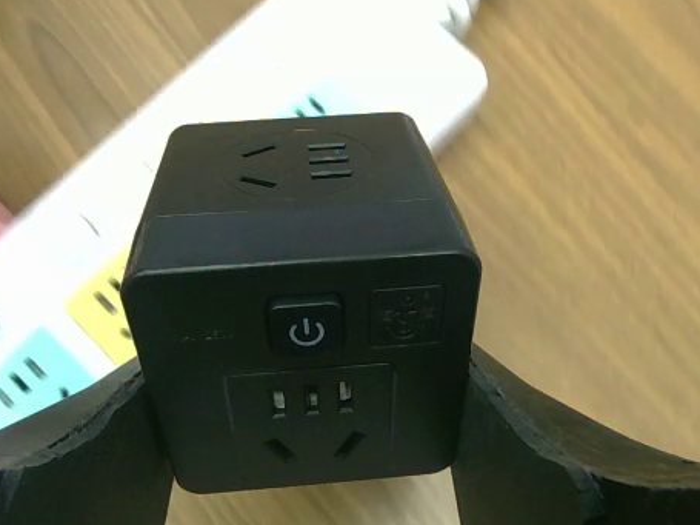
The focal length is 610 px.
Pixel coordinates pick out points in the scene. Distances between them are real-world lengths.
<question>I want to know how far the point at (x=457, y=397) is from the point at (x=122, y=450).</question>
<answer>62 millimeters</answer>
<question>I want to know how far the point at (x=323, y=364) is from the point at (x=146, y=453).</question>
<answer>39 millimeters</answer>
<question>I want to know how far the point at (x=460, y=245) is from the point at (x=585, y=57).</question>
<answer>192 millimeters</answer>
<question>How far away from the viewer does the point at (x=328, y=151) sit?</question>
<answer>127 millimeters</answer>
